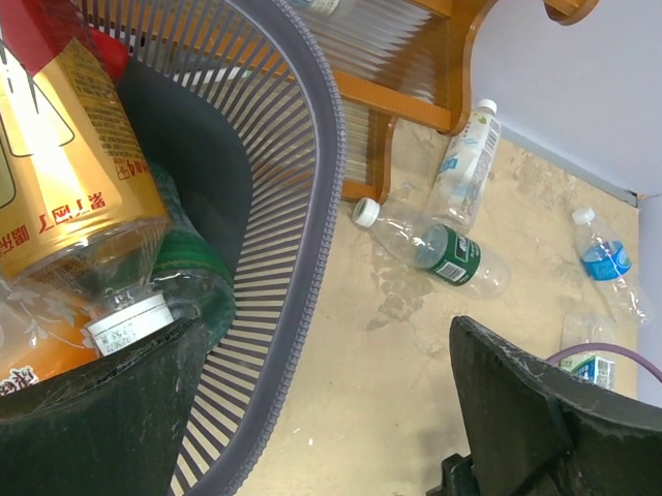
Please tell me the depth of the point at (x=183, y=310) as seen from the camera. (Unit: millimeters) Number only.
217
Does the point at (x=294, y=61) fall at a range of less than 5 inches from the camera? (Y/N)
N
